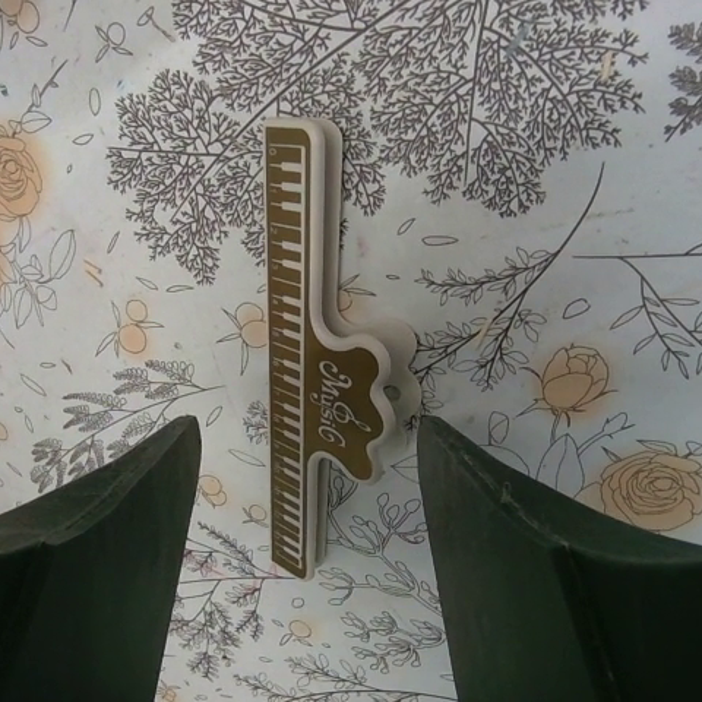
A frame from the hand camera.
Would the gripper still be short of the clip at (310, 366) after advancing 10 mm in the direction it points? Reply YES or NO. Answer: YES
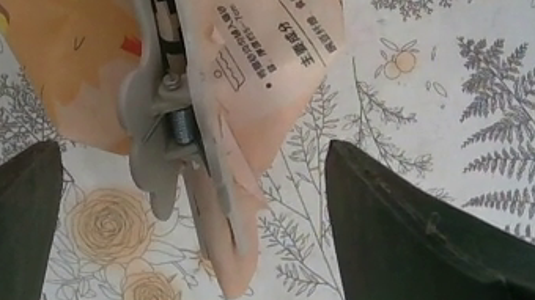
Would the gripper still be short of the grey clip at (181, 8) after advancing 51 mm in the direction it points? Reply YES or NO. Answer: NO
